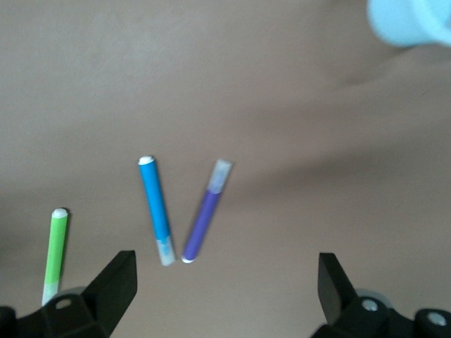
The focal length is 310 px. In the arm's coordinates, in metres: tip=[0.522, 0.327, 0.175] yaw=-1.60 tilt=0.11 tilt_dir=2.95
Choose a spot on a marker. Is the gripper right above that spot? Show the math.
Marker: at (223, 166)
Spot straight below the gripper: (242, 163)
Offset right in the picture ~ -0.022 m
Offset up in the picture ~ -0.002 m
Picture right, in the arm's axes = (cos(yaw), sin(yaw)) = (cos(-1.60), sin(-1.60)) = (-0.029, -1.000)
Picture up, in the arm's axes = (-sin(yaw), cos(yaw)) = (1.000, -0.029)
Move = offset right * picture right + offset up * picture up = -0.022 * (-0.029, -1.000) + (-0.002) * (1.000, -0.029) = (-0.001, 0.022) m
New position = tip + move = (0.522, 0.327) + (-0.001, 0.022) = (0.521, 0.349) m
Length of the move = sqrt((-0.001)**2 + 0.022**2) = 0.022 m
Lined up (within 0.02 m)? 0.022 >= 0.02, so no
